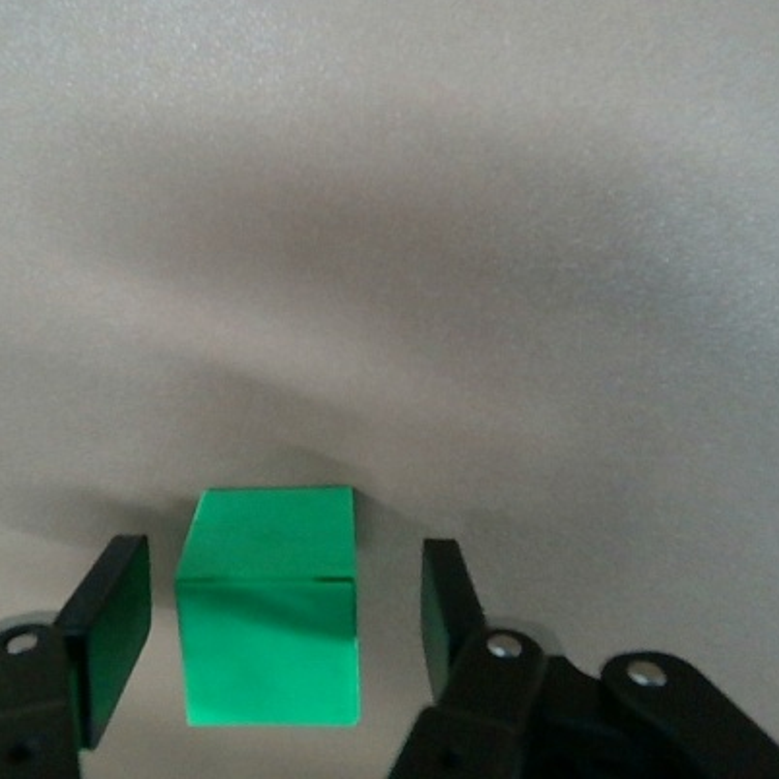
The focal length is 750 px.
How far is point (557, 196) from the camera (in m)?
0.15
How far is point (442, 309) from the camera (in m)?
0.16
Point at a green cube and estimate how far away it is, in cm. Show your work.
Pixel: (268, 566)
Endpoints: (265, 488), (269, 722)
Size in pixels = √((269 - 265)² + (722 - 488)²) = 234 px
Actual size ≈ 4.6 cm
Distance = focal length × actual size / size in pixels = 750 × 4.6 / 234 = 14.7 cm
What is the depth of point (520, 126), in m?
0.15
